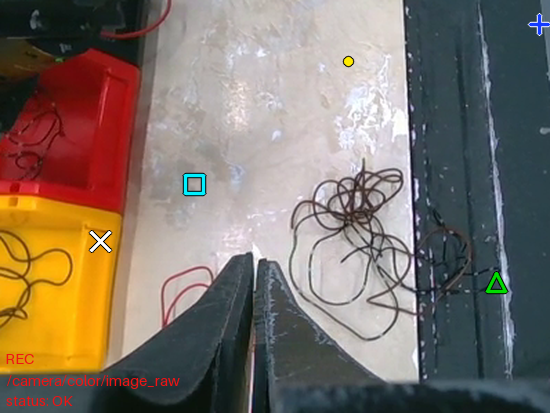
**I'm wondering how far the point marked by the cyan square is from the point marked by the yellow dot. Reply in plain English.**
I'd say 166 mm.

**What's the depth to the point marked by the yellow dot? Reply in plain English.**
450 mm, roughly.

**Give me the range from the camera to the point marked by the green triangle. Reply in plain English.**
397 mm from the camera.

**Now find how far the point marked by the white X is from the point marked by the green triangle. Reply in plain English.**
About 294 mm.

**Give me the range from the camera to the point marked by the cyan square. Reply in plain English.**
441 mm, roughly.

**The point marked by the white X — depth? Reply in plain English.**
Around 401 mm.

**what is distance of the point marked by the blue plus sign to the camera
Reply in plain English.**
It's 432 mm away.

